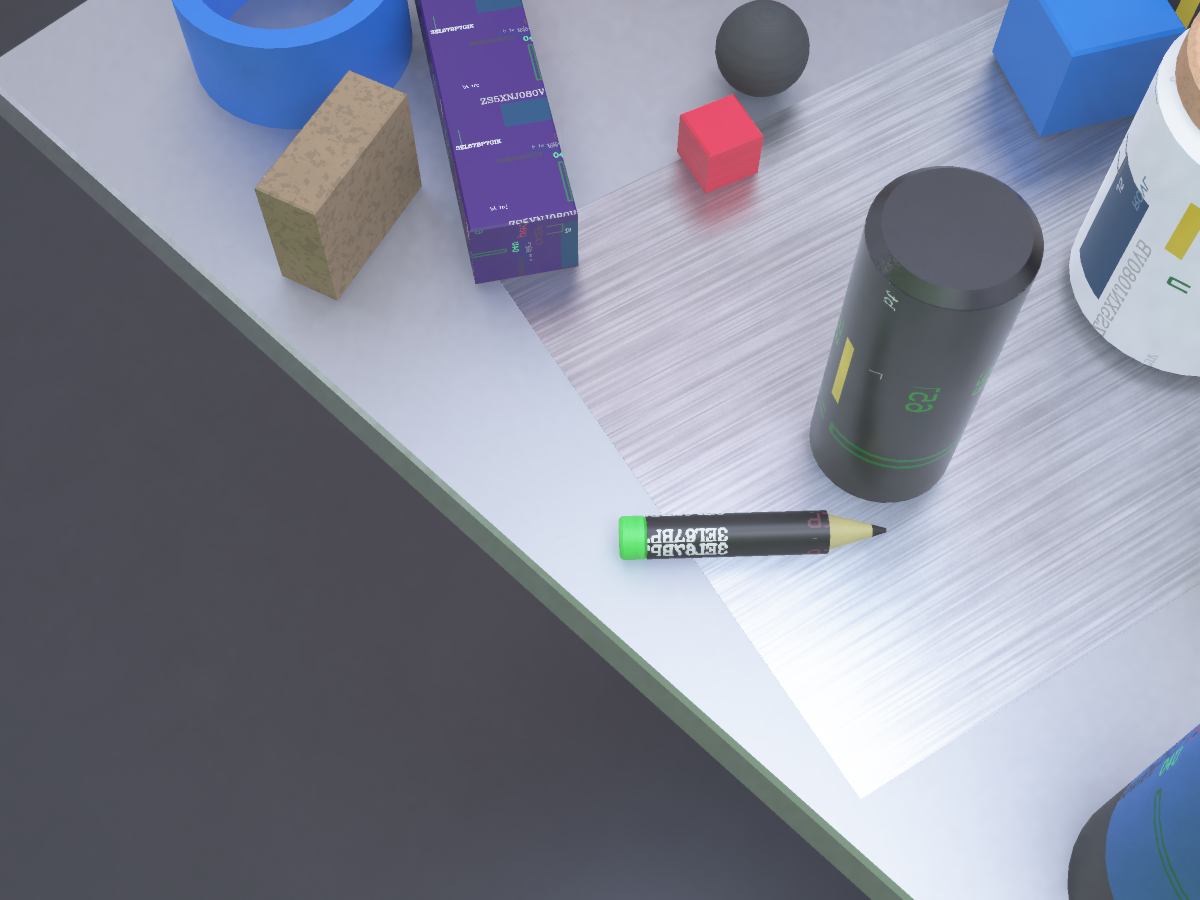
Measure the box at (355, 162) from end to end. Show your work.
True size ≈ 8.4 cm
Edge pixels: (279, 267), (406, 94)
Size in the image = √((406 − 279)² + (267 − 94)²) = 215 px
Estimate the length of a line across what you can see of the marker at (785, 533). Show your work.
True size ≈ 9.6 cm
Edge pixels: (619, 538), (886, 530)
Size in the image = √((886 − 619)² + (538 − 530)²) = 267 px
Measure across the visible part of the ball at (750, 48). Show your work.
True size ≈ 3.9 cm
Edge pixels: (715, 48), (809, 48)
Size in the image = 809 − 715 = 94 px
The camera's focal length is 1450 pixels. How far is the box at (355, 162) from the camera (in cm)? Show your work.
Depth = focal length × true size / size in the image = 1450 × 8.4 / 215 = 56.7 cm
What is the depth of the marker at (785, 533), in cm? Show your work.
Depth = focal length × true size / size in the image = 1450 × 9.6 / 267 = 52.1 cm
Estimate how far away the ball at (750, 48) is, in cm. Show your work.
Depth = focal length × true size / size in the image = 1450 × 3.9 / 94 = 60.2 cm
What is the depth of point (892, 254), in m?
0.425
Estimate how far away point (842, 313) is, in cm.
47.3
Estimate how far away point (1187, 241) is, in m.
0.499
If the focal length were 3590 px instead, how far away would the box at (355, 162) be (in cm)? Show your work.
Depth = focal length × true size / size in the image = 3590 × 8.4 / 215 = 140.3 cm
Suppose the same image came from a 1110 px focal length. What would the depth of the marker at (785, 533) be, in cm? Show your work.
Depth = focal length × true size / size in the image = 1110 × 9.6 / 267 = 39.9 cm
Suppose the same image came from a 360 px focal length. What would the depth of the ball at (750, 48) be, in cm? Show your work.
Depth = focal length × true size / size in the image = 360 × 3.9 / 94 = 14.9 cm
